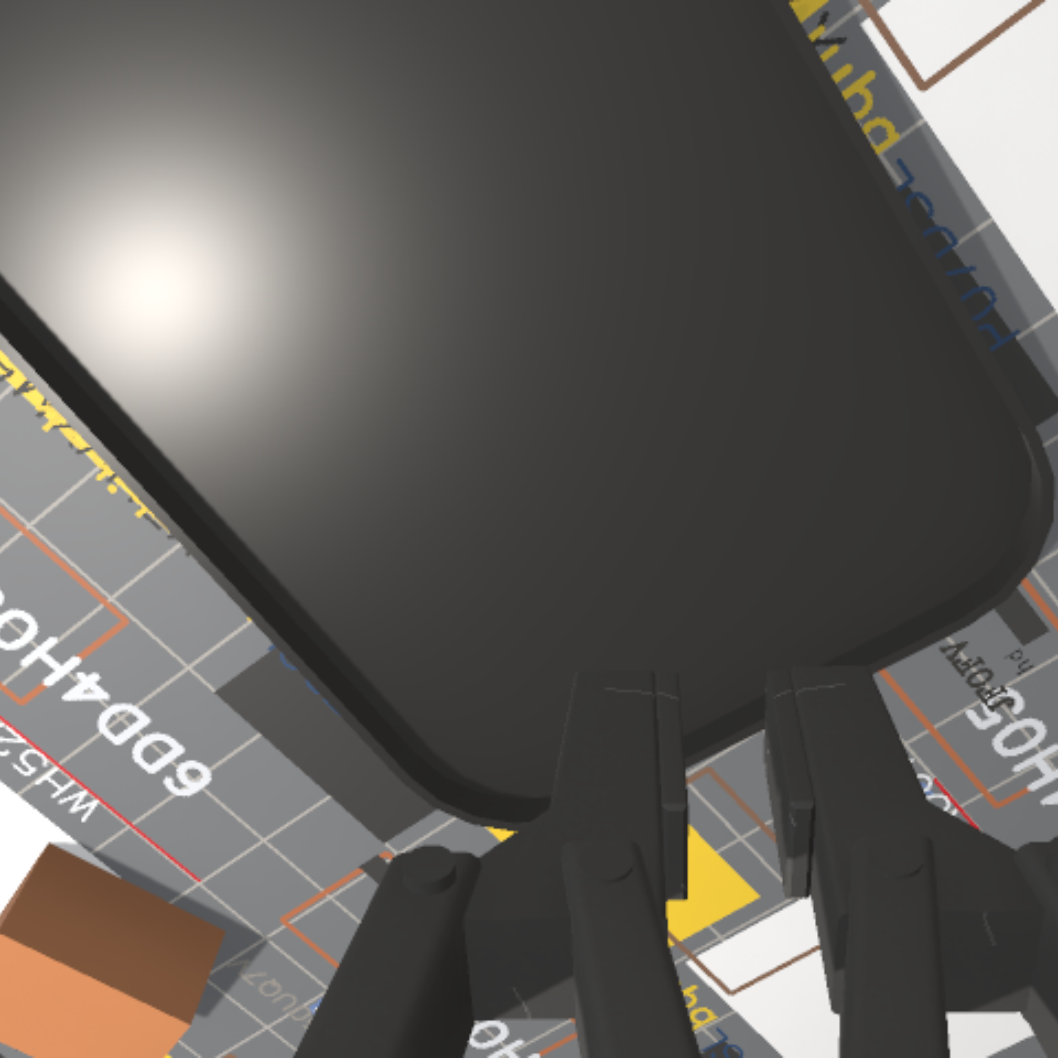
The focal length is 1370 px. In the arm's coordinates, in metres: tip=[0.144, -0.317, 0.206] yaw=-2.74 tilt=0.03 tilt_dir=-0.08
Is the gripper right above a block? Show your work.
Block: at (87, 966)
Where the gripper would land: (682, 152)
Error right in the image ≈ -0.204 m
Error up in the image ≈ -0.264 m
Image right, in the arm's axes = (cos(yaw), sin(yaw)) = (cos(-2.74), sin(-2.74)) = (-0.920, -0.391)
Image up, in the arm's axes = (-sin(yaw), cos(yaw)) = (0.391, -0.920)
Move = error right × image right + error up × image up = -0.204 × (-0.920, -0.391) + (-0.264) × (0.391, -0.920) = (0.084, 0.323) m
Target = tip + move = (0.144, -0.317) + (0.084, 0.323) = (0.228, 0.006) m
Distance to move = √(0.084² + 0.323²) = 0.334 m
Lined up (within 0.02 m)? 0.334 ≥ 0.02, so no
